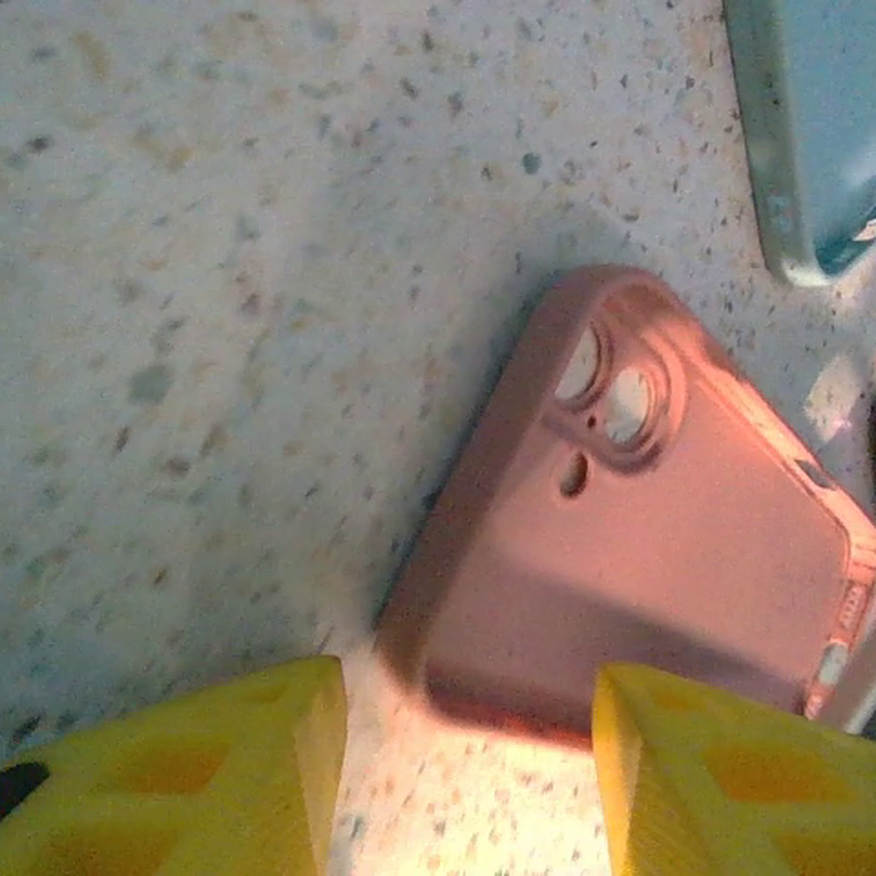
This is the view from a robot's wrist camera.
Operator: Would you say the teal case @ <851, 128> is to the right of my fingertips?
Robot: Yes
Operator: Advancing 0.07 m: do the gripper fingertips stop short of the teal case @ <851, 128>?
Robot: Yes
